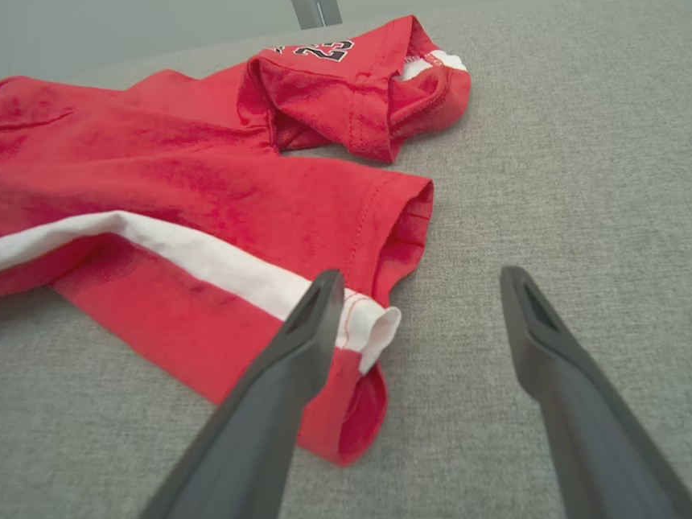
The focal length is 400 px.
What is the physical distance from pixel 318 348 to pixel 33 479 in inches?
5.29

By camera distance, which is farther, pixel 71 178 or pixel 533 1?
pixel 533 1

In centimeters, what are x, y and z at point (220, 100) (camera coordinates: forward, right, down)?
(22.8, -6.8, -8.8)

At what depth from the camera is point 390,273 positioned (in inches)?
5.76

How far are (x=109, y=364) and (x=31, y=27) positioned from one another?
897mm

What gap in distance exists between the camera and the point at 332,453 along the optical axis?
112mm

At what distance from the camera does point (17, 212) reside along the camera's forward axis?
0.184m

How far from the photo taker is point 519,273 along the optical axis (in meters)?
0.096

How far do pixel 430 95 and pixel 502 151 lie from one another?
0.148 ft

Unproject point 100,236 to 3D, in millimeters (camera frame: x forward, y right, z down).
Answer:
(185, -104, -10)

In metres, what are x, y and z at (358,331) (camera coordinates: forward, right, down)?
(0.117, 0.004, 0.021)

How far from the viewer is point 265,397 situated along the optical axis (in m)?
0.073

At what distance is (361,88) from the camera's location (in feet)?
0.624

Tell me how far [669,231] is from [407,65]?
17.1 cm

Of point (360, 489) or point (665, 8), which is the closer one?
point (360, 489)

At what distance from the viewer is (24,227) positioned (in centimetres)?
18.4

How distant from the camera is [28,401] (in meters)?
0.170

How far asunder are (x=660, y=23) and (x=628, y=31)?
0.025 meters

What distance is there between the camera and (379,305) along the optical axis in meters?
0.135

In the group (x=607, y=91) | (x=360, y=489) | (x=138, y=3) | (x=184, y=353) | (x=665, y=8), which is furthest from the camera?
(x=138, y=3)

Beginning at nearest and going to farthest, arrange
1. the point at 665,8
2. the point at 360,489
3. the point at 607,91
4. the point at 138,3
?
the point at 360,489, the point at 607,91, the point at 665,8, the point at 138,3

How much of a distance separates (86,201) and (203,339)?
0.259ft

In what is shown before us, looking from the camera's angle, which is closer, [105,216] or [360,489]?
[360,489]
